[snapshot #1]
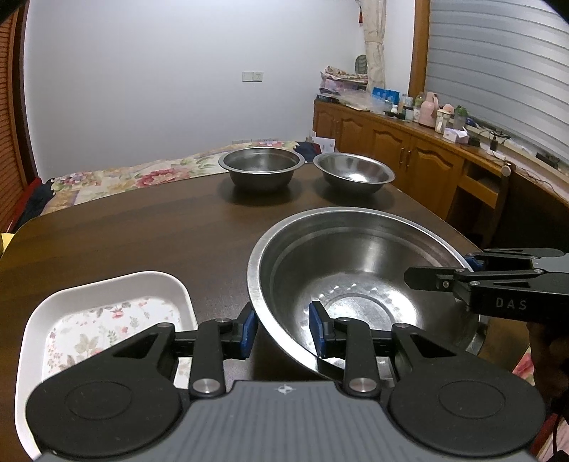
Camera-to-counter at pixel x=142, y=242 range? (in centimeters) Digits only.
26.8
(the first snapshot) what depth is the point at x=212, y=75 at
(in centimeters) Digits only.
163.1
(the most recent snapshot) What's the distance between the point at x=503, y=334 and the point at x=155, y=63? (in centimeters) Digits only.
219.8
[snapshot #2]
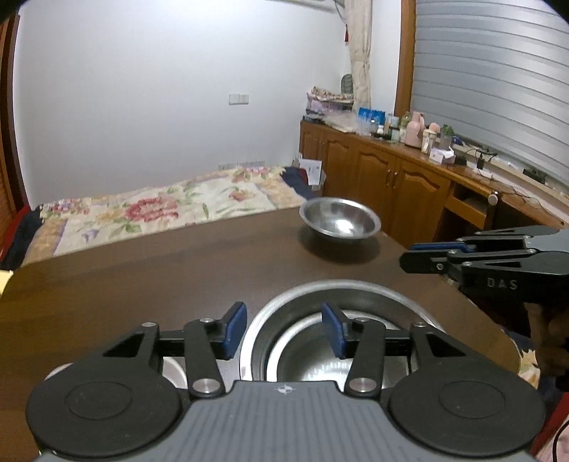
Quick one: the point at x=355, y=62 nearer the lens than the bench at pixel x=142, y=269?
No
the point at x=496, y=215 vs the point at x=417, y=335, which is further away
point at x=496, y=215
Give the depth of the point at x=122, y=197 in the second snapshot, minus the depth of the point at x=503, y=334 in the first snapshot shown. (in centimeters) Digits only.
96.4
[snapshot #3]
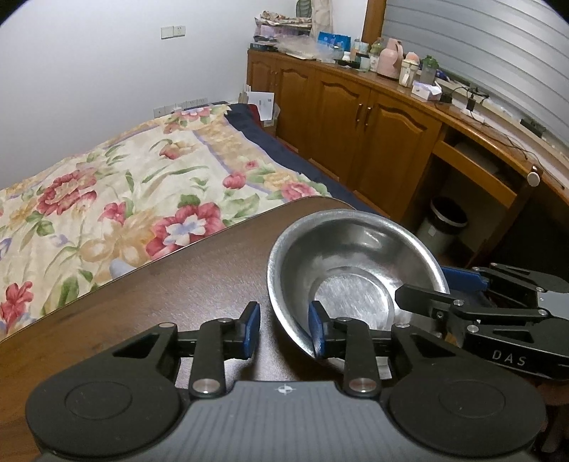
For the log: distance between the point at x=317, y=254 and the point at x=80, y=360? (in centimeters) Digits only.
19.8
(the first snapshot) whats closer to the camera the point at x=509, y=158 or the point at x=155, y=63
point at x=509, y=158
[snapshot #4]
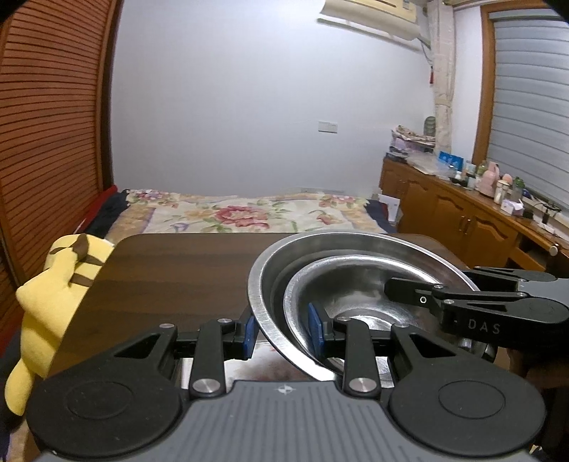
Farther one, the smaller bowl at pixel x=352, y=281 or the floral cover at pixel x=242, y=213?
floral cover
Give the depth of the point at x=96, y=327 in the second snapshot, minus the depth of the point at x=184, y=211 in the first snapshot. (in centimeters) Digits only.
-9.7
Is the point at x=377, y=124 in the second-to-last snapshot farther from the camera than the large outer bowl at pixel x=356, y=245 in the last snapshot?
Yes
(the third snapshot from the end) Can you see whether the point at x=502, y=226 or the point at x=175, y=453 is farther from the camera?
point at x=502, y=226
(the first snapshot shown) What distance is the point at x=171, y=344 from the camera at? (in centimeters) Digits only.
8.5
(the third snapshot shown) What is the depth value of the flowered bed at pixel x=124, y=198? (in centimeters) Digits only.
64.0
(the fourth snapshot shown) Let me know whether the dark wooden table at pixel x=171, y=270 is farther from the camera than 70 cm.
No
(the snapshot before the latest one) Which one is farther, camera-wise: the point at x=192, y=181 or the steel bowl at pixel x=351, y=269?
point at x=192, y=181
